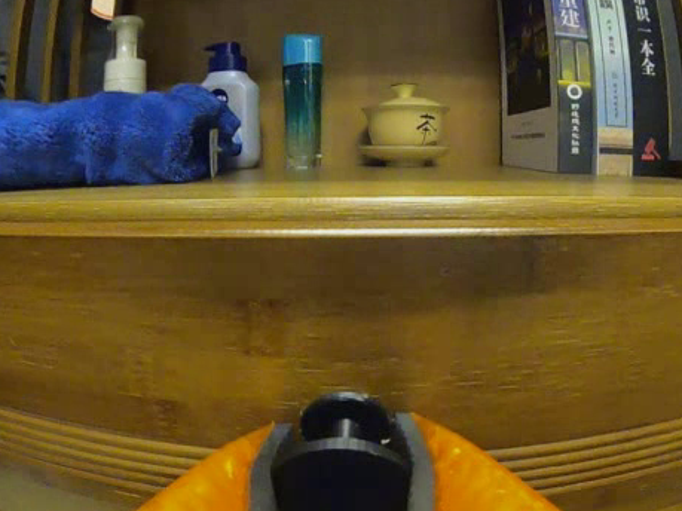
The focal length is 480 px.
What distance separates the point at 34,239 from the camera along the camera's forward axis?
0.160 metres

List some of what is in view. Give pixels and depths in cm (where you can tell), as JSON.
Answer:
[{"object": "small lidded teacup", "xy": [406, 121], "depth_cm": 41.4}, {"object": "blue-capped bottle", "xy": [234, 98]}, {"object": "teal bottle", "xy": [302, 103], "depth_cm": 43.6}, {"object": "countertop", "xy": [360, 202]}, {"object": "folded blue towel", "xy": [92, 137], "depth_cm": 23.7}, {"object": "white pump bottle", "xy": [127, 57], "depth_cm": 42.6}]

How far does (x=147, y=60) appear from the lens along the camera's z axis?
19.36 inches

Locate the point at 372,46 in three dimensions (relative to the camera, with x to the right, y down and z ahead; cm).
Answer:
(3.4, -25.6, 46.8)

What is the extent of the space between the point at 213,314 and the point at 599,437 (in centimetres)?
16.2

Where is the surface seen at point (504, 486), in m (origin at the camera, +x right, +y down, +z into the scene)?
(0.041, 0.069, 0.103)

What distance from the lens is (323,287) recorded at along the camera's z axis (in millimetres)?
156

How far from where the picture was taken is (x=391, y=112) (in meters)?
0.414

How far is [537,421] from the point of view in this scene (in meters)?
0.162

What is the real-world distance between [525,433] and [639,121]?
28.6 cm

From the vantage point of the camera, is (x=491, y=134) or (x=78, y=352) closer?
(x=78, y=352)

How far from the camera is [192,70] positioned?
491 millimetres

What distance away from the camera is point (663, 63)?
0.283 meters

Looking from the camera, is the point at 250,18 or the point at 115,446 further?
the point at 250,18

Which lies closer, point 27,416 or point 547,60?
point 27,416

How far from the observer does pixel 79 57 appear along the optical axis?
40.3 centimetres

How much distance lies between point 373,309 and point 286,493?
0.073 meters

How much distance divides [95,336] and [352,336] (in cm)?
10.0
